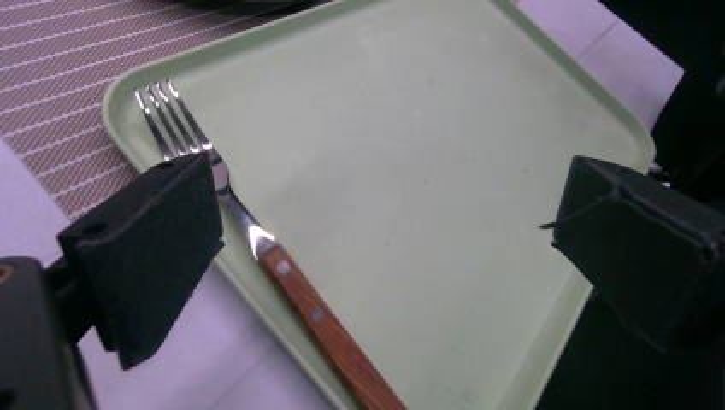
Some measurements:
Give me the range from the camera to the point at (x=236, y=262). roughly 17.5 cm
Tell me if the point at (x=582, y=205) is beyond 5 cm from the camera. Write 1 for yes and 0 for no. 1
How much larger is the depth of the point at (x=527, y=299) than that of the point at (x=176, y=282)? roughly 14.9 cm
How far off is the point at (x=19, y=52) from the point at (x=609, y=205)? roughly 26.7 cm
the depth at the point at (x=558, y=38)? roughly 40.6 cm
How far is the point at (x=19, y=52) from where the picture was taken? roughly 19.0 cm
